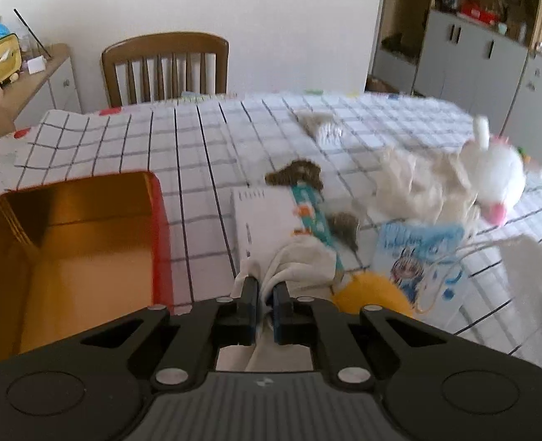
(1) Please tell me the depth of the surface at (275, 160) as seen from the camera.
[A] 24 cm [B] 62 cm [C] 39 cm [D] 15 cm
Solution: C
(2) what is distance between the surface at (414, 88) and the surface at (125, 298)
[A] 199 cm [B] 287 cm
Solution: B
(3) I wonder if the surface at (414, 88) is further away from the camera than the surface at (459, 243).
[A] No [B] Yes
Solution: B
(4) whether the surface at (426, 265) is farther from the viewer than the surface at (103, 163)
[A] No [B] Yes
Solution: A
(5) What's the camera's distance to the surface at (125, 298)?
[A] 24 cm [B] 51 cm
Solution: A
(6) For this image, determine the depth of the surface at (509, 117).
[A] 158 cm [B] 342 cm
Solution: A
